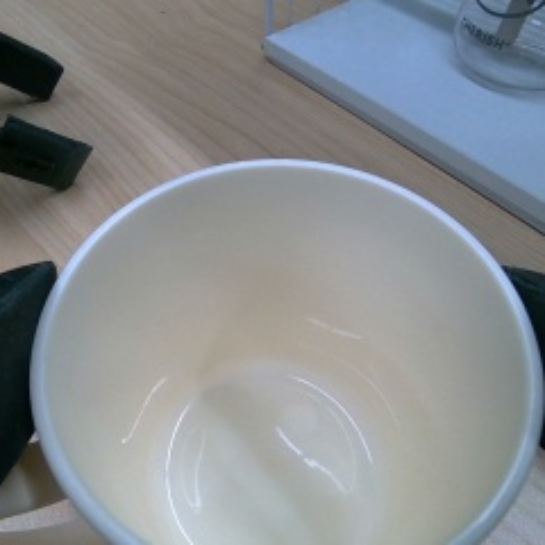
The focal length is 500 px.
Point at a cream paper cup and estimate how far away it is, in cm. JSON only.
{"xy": [287, 366], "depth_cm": 13.0}
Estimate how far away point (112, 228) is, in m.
0.091
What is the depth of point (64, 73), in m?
0.299
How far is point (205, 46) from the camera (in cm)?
31.0
